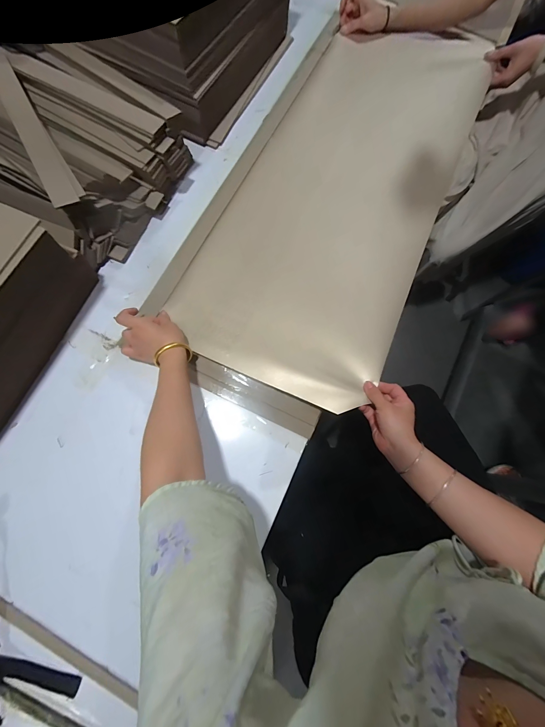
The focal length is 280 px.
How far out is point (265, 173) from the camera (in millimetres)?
616

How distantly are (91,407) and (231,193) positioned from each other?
511mm

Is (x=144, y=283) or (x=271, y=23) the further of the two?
(x=271, y=23)

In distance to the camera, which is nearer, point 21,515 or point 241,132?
point 21,515

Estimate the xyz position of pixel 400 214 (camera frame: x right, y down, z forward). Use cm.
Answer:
(26.8, -31.1, 58.8)

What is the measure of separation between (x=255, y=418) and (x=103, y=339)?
313mm

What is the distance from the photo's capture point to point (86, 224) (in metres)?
0.491

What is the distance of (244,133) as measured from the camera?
652 mm

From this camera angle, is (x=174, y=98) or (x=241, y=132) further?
(x=241, y=132)

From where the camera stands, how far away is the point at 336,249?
574 millimetres

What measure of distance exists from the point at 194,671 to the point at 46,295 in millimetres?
513

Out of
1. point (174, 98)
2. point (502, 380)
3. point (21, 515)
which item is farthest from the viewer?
point (502, 380)

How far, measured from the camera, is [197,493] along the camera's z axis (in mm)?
303

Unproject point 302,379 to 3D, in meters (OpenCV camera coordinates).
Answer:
(0.053, 0.028, 0.497)

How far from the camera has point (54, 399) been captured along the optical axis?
48.5 centimetres

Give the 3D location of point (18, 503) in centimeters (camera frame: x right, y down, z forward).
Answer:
(-39.9, 22.0, 44.2)

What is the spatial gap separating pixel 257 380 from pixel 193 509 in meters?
0.252

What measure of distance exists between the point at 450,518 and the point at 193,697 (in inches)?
13.36

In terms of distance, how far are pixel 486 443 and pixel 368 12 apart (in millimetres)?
1470

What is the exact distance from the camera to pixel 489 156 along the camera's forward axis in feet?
2.580

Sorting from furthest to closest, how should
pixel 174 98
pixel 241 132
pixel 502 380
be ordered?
pixel 502 380 → pixel 241 132 → pixel 174 98

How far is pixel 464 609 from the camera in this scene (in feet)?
0.741

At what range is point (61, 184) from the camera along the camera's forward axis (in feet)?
1.457
